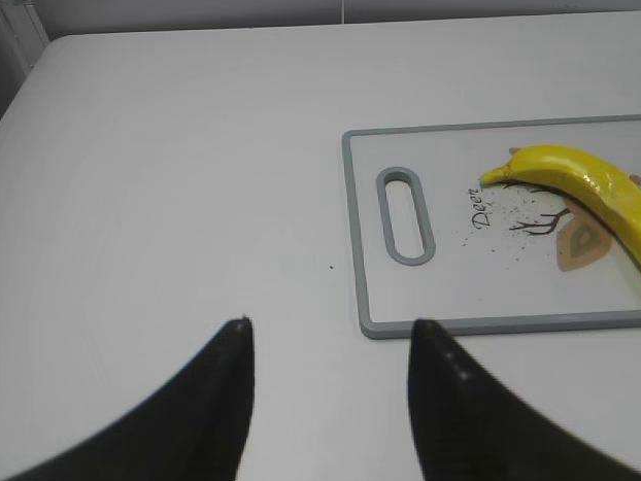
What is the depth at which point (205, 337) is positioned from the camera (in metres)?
0.387

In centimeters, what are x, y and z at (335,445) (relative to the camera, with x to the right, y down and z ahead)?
(1.0, 13.2, 33.3)

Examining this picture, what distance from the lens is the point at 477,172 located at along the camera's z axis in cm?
47.5

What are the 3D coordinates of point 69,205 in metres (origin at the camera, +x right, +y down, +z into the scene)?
(-0.238, -0.033, 0.484)

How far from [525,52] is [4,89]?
659mm

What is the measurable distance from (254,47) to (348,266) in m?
0.363

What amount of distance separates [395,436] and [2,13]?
695 mm

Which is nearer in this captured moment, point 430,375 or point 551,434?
point 551,434

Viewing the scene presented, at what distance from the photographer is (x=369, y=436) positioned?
33.5cm

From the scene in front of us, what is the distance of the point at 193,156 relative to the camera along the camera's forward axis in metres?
0.518

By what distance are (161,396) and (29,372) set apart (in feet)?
1.162

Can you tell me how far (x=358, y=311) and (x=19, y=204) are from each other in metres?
0.345

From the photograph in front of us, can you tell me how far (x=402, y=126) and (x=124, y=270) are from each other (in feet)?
1.003

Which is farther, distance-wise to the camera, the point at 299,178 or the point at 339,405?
the point at 299,178

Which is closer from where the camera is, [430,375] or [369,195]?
[430,375]

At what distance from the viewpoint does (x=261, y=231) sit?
44.9cm

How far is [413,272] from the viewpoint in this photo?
40.9 centimetres

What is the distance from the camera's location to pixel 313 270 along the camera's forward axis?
42.0cm

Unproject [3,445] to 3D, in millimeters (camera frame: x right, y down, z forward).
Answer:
(-212, 137, 345)

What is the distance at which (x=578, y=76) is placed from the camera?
558 mm

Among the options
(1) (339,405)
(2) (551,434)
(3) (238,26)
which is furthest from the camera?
(3) (238,26)

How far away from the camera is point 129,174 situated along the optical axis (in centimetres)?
50.6

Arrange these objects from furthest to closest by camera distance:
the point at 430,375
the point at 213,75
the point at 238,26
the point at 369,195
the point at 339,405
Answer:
the point at 238,26
the point at 213,75
the point at 369,195
the point at 339,405
the point at 430,375
